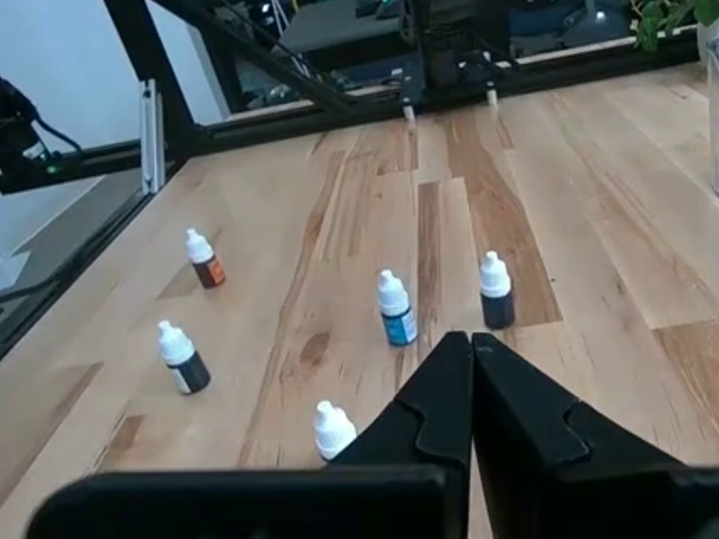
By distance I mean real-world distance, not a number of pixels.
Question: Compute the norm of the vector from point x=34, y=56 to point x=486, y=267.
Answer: 284.2 centimeters.

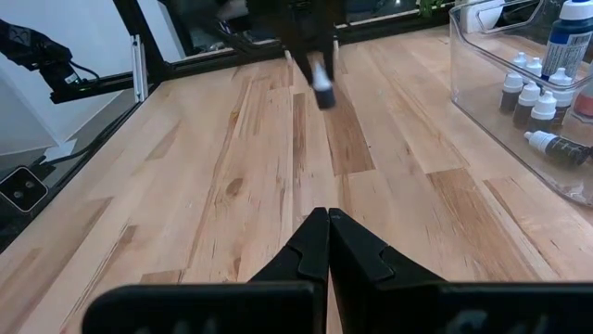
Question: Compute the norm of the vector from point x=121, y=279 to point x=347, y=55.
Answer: 54.5 centimeters.

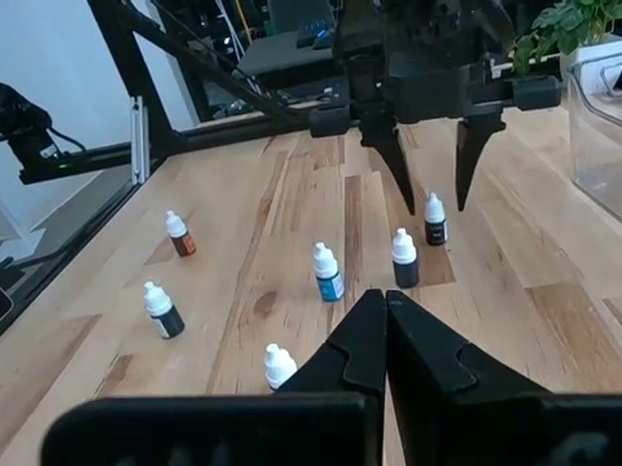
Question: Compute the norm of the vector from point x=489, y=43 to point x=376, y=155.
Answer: 30.9 centimeters.

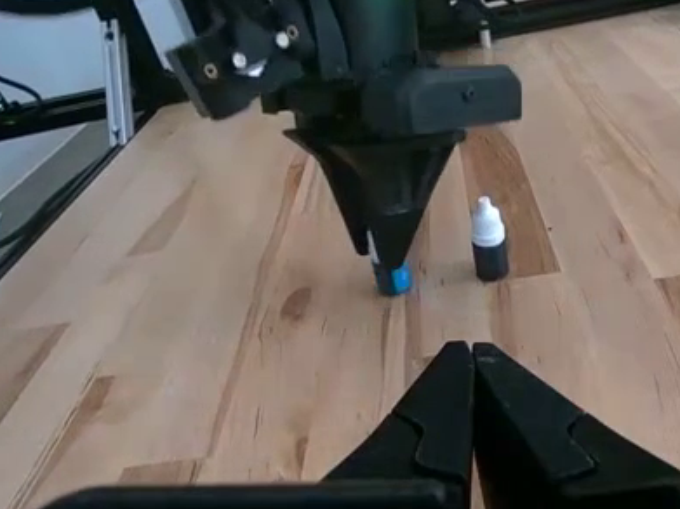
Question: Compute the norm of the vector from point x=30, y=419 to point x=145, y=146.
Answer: 39.1 centimeters.

